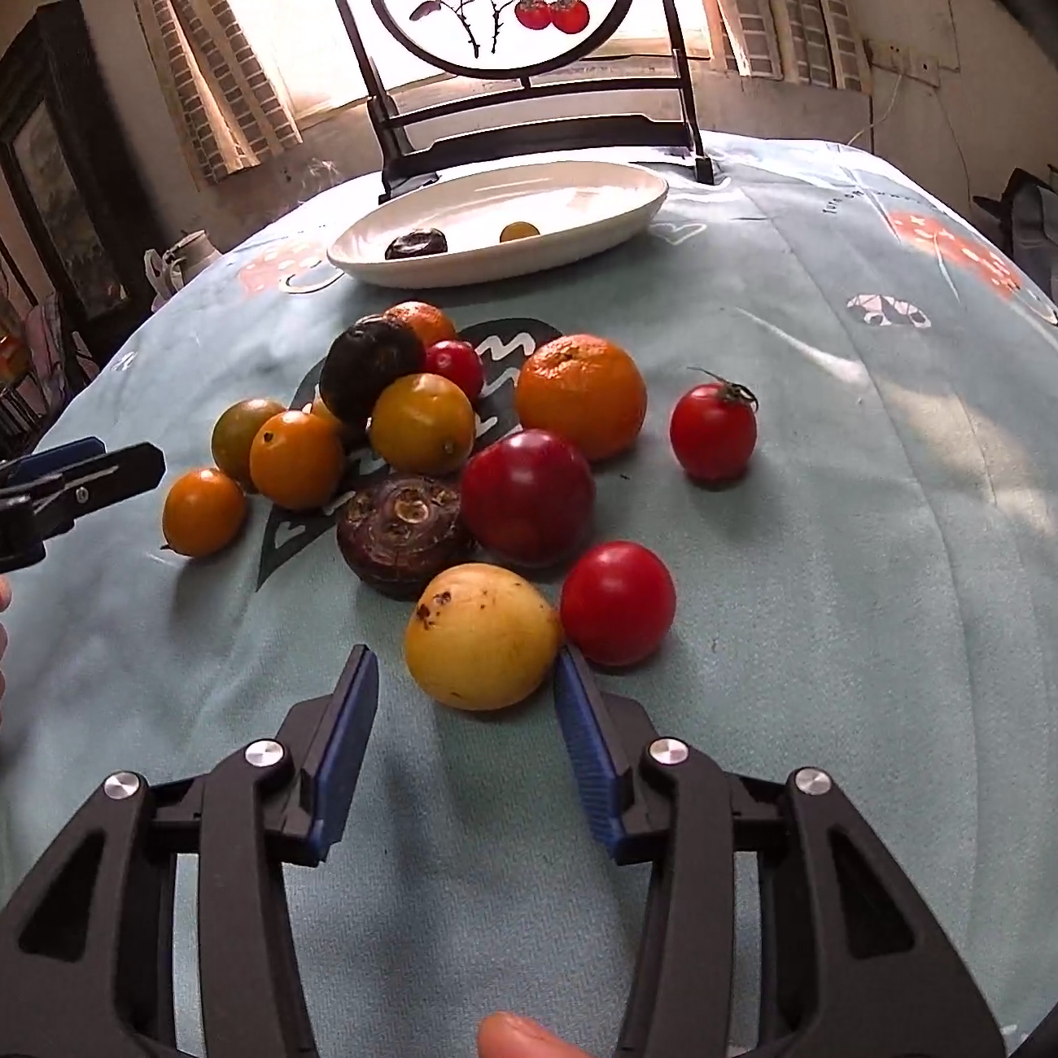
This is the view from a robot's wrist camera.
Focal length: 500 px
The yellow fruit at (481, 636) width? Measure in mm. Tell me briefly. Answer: The yellow fruit at (481, 636) is approximately 34 millimeters in width.
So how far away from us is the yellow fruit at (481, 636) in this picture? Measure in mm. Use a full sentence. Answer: The yellow fruit at (481, 636) is at a depth of 107 millimeters.
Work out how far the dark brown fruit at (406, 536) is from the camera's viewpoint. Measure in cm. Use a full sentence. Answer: From where the picture was taken, the dark brown fruit at (406, 536) is about 15 centimeters away.
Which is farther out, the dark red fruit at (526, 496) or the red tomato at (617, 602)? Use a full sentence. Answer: Of the dark red fruit at (526, 496) and the red tomato at (617, 602), the camera is farther from the dark red fruit.
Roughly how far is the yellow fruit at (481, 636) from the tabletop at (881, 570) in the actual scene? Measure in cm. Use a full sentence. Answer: Going straight from the yellow fruit at (481, 636) to the tabletop at (881, 570) covers 12 centimeters.
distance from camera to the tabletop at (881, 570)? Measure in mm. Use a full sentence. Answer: The z-distance from the camera to the tabletop at (881, 570) is 109 millimeters.
